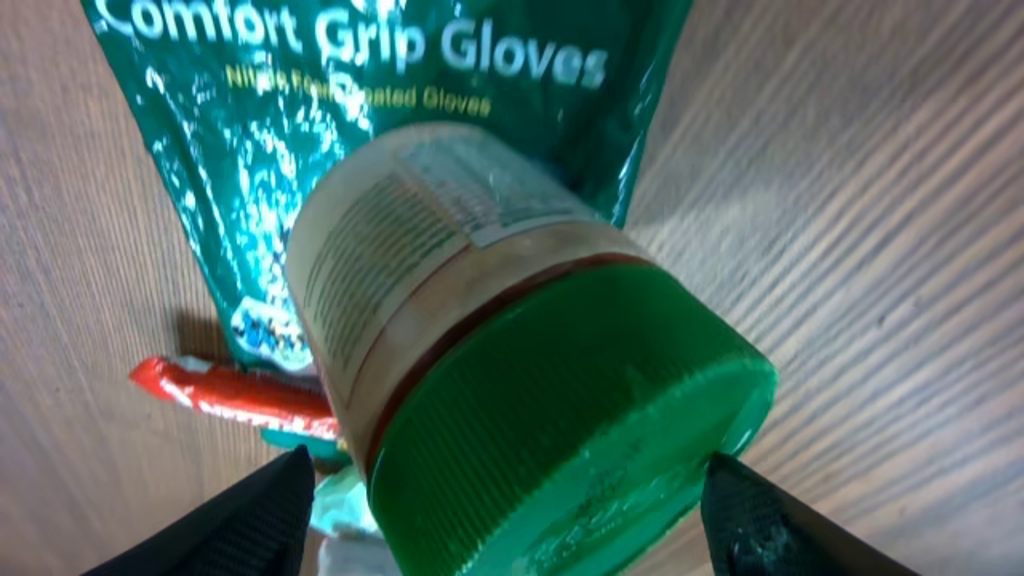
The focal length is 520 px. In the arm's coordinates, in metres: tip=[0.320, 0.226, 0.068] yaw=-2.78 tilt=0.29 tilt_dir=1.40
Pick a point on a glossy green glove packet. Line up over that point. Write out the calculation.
Glossy green glove packet: at (268, 82)
Going straight down, the gripper lands at: (549, 233)
Gap right in the picture ≈ -0.071 m
Gap up in the picture ≈ 0.045 m
Picture right, in the arm's axes = (cos(yaw), sin(yaw)) = (cos(-2.78), sin(-2.78)) = (-0.935, -0.354)
Picture up, in the arm's axes = (-sin(yaw), cos(yaw)) = (0.354, -0.935)
Move = gap right · picture right + gap up · picture up = -0.071 · (-0.935, -0.354) + 0.045 · (0.354, -0.935) = (0.082, -0.017) m
New position = tip + move = (0.320, 0.226) + (0.082, -0.017) = (0.402, 0.209) m
Length of the move = √(0.082² + (-0.017)²) = 0.084 m
Lined up already (within 0.02 m)? 0.084 ≥ 0.02, so no
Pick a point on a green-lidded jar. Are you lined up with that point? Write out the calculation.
Green-lidded jar: at (541, 383)
Going straight down, the gripper lands at: (549, 233)
Gap right in the picture ≈ 0.006 m
Gap up in the picture ≈ 0.032 m (measured in the arm's xy plane; from this camera angle, the point appears below the landing spot)
Picture right, in the arm's axes = (cos(yaw), sin(yaw)) = (cos(-2.78), sin(-2.78)) = (-0.935, -0.354)
Picture up, in the arm's axes = (-sin(yaw), cos(yaw)) = (0.354, -0.935)
Move = gap right · picture right + gap up · picture up = 0.006 · (-0.935, -0.354) + 0.032 · (0.354, -0.935) = (0.006, -0.032) m
New position = tip + move = (0.320, 0.226) + (0.006, -0.032) = (0.326, 0.194) m
Length of the move = √(0.006² + (-0.032)²) = 0.033 m
Lined up (within 0.02 m)? 0.033 ≥ 0.02, so no
